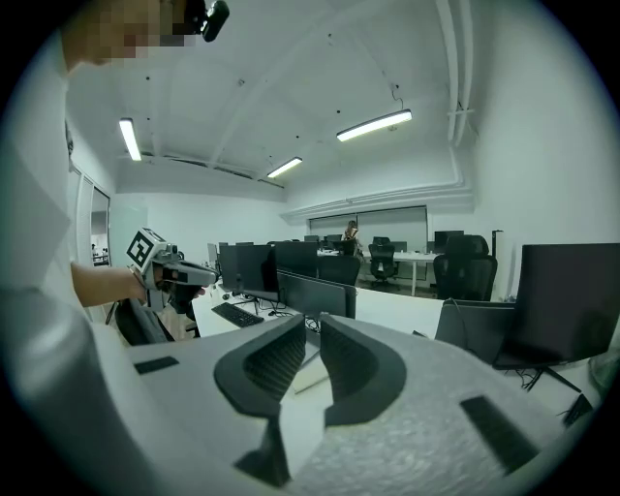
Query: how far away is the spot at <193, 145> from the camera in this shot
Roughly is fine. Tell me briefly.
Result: The range from the camera to the spot at <193, 145> is 262 cm.
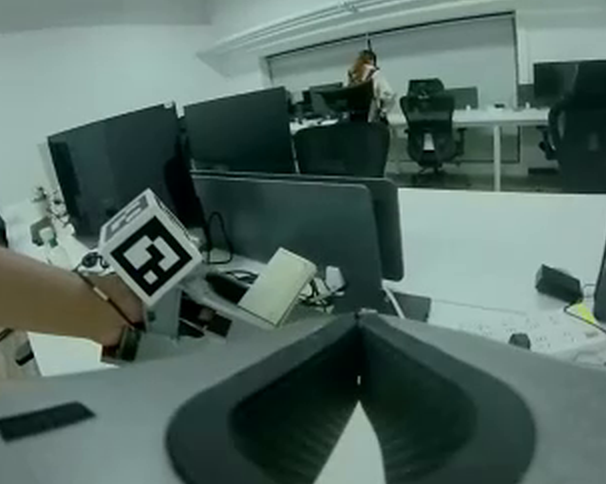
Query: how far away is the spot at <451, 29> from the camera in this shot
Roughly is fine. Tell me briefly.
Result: The range from the camera to the spot at <451, 29> is 259 cm.
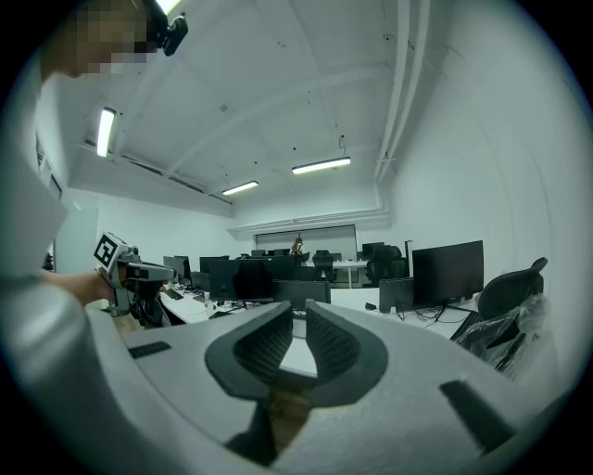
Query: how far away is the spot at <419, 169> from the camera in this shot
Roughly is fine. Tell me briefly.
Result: The range from the camera to the spot at <419, 169> is 168 cm.
